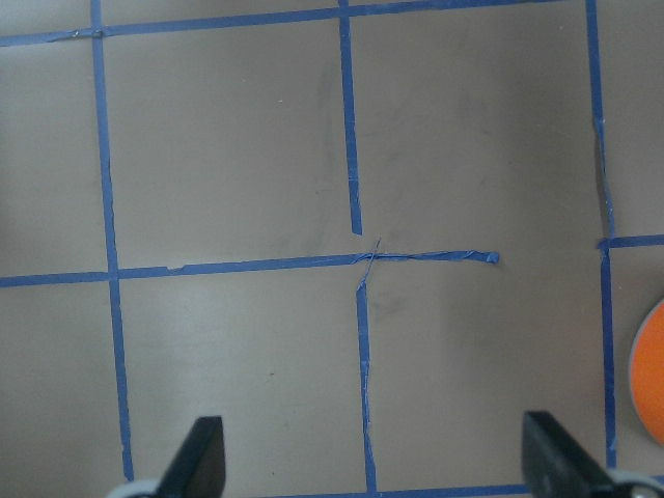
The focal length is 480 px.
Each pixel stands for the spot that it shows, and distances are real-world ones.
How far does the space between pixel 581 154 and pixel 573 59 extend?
0.09 metres

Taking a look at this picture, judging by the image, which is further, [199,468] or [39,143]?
[39,143]

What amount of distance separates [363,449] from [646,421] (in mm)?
266

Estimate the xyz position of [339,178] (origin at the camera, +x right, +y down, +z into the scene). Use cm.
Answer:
(0.6, -6.9, 46.5)

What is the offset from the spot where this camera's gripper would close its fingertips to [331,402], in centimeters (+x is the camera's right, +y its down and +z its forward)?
(-1.4, 9.0, 30.9)

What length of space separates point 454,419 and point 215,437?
1.246 feet

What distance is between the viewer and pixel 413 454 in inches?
18.43

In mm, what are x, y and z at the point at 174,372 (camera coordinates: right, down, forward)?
(-156, 120, 474)

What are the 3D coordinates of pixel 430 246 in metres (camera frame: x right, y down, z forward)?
(0.093, -0.004, 0.464)

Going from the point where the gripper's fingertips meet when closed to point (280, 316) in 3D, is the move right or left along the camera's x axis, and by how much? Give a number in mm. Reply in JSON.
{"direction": "left", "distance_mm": 63}

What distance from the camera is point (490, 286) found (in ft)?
1.52

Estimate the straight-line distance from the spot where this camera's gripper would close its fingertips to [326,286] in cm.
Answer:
30.9

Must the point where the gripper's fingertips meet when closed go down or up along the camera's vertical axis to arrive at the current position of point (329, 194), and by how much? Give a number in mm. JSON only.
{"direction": "up", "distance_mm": 112}

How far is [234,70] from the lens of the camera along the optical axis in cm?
46.6

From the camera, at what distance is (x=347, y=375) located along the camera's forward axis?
469mm

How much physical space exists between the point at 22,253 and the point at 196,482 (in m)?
0.45

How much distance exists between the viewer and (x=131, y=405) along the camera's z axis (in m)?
0.47

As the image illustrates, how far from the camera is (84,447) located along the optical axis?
47.7cm

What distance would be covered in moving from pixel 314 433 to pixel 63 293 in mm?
283

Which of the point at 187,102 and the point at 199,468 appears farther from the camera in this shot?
the point at 187,102

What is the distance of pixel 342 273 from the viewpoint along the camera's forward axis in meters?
0.47

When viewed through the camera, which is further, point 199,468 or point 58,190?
point 58,190

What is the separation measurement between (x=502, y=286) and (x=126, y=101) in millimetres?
407

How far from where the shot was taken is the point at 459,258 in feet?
1.52

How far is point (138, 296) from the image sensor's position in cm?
47.3
